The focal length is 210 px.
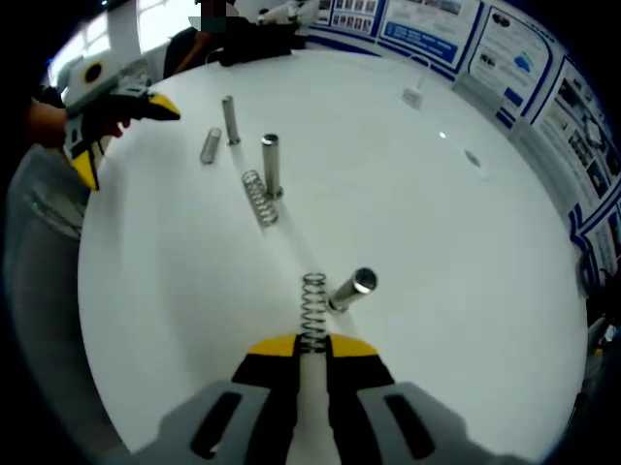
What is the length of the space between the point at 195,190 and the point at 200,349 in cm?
13.7

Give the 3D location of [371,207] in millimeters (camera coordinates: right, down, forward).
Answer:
(51, -28, 174)

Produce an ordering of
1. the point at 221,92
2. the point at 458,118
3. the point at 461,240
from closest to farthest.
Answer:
the point at 461,240 < the point at 221,92 < the point at 458,118

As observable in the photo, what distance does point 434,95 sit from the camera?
423 mm

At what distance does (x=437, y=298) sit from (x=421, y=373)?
6.2cm

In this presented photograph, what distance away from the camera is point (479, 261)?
0.163 m

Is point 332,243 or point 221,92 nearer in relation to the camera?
point 332,243

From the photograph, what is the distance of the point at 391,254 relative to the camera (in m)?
0.155

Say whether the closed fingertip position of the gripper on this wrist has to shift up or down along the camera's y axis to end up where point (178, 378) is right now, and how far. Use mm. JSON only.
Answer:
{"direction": "down", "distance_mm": 35}

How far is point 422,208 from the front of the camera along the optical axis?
0.183 m

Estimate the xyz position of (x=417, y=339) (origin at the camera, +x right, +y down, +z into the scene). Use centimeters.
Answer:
(7.7, 7.5, 12.5)

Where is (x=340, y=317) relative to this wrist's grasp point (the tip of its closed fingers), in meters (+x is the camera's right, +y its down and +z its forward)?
(0.014, -0.010, 0.003)

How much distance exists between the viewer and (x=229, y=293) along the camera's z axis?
12.8cm

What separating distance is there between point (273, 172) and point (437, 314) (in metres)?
0.169

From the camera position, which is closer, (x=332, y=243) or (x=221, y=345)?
(x=221, y=345)

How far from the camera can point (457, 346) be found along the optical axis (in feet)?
0.401

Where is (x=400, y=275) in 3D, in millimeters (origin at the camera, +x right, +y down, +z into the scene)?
(67, 28, 147)

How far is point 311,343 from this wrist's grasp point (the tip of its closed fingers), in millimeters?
11

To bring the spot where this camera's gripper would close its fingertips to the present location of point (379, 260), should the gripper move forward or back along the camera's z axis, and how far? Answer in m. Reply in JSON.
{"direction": "forward", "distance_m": 0.026}

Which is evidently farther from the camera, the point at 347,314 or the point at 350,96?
the point at 350,96

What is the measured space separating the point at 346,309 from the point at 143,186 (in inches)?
9.35

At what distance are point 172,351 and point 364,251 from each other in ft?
0.535

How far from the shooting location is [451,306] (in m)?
0.138

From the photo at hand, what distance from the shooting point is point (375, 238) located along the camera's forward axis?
16.0cm

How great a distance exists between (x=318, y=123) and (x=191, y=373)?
28.7 centimetres

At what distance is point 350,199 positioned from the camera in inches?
6.92

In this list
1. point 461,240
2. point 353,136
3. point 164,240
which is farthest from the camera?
point 353,136
